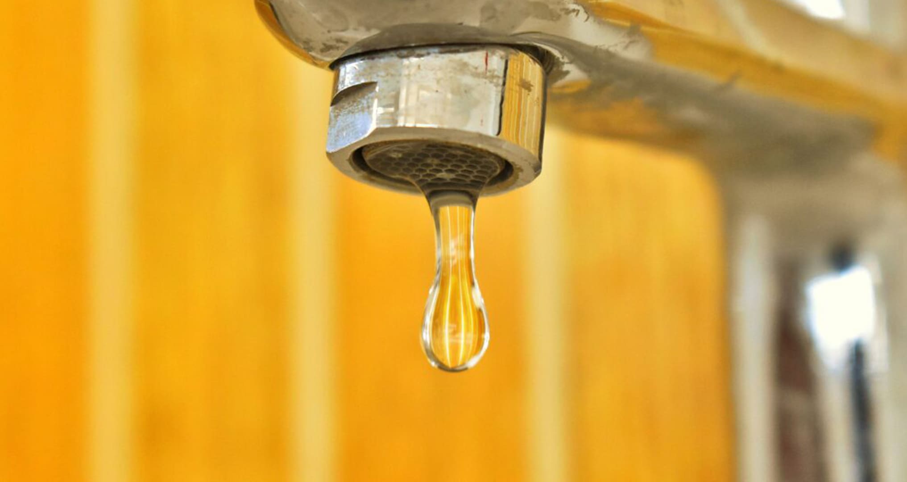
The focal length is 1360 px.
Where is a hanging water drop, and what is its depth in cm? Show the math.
Position in the image: (452, 241)
Edges: (433, 143), (462, 369)
Apparent size = sqrt((462 - 433)**2 + (369 - 143)**2) = 228 px
Physical size ~ 2.8 cm
Distance from the camera = focal length * physical size / apparent size = 1360 * 2.8 / 228 = 16.7 cm
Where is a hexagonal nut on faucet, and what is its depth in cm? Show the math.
Position in the image: (438, 118)
Edges: (331, 120), (543, 116)
Apparent size = sqrt((543 - 331)**2 + (120 - 116)**2) = 212 px
Physical size ~ 2.3 cm
Distance from the camera = focal length * physical size / apparent size = 1360 * 2.3 / 212 = 14.8 cm
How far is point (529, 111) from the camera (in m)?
0.151
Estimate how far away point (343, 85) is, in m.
0.152
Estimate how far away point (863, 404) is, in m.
0.224
